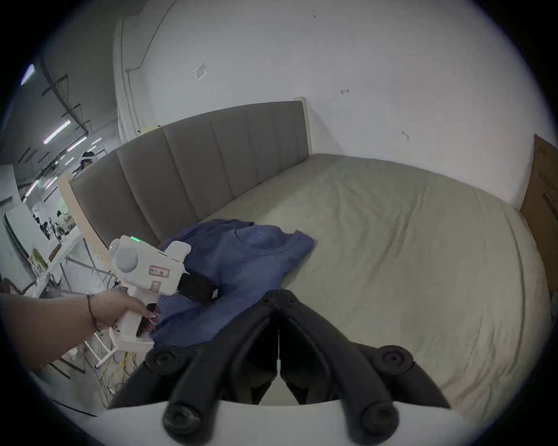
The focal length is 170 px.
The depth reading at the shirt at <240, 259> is 36 centimeters.
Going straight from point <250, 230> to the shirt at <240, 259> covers 8 centimeters.
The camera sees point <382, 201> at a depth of 46 centimeters.
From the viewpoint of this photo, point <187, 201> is 50 centimeters away.
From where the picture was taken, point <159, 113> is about 221 centimeters away.
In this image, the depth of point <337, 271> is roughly 30 centimeters.
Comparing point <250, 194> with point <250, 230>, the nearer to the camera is point <250, 230>.
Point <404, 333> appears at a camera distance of 17 centimeters.
